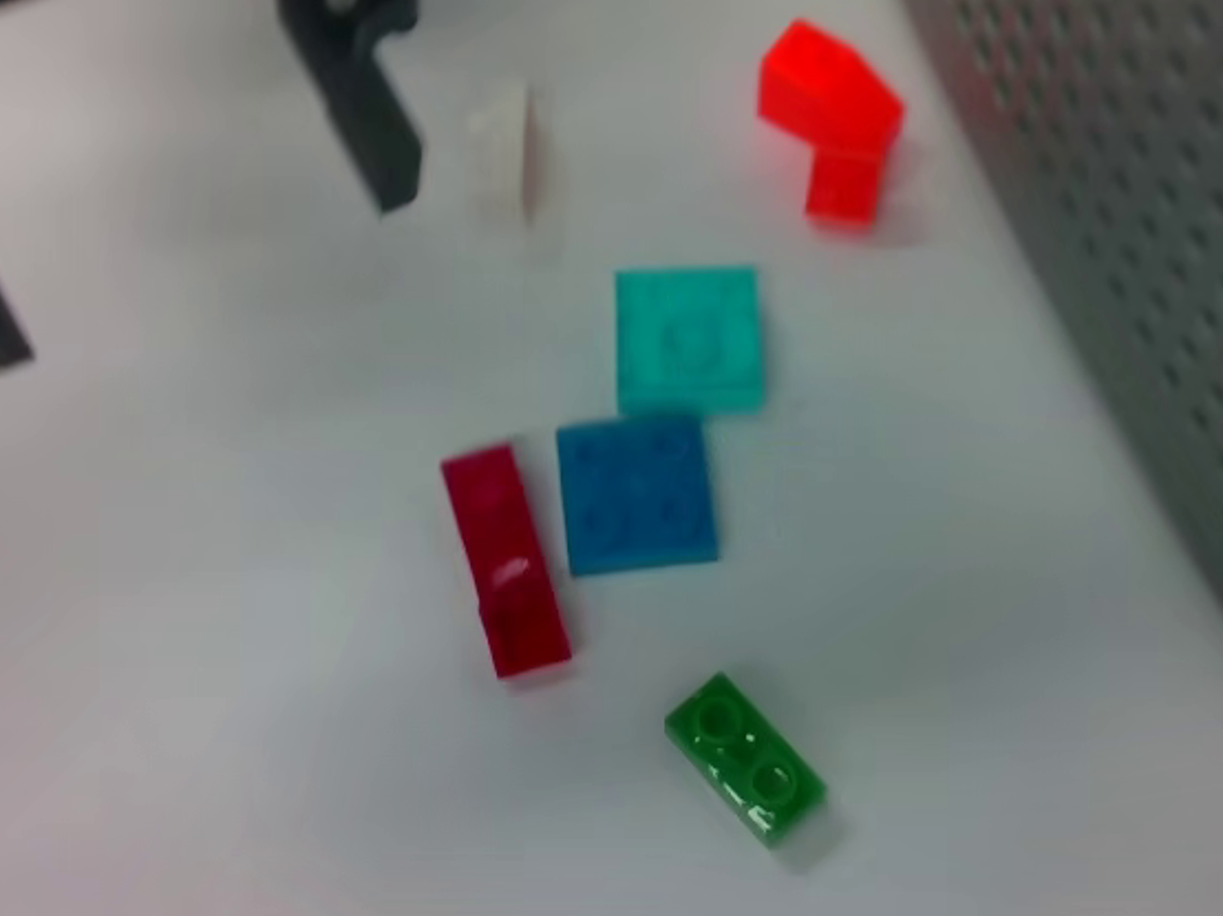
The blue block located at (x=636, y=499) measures 3.1 centimetres across.
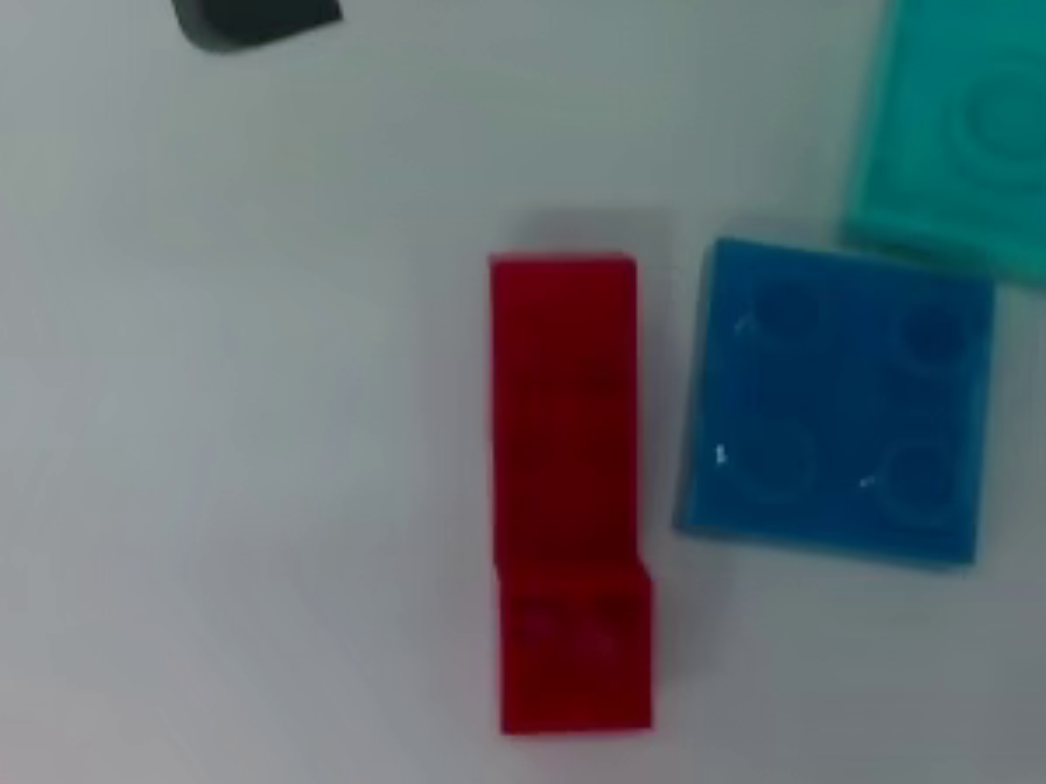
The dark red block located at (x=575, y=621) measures 1.5 centimetres across.
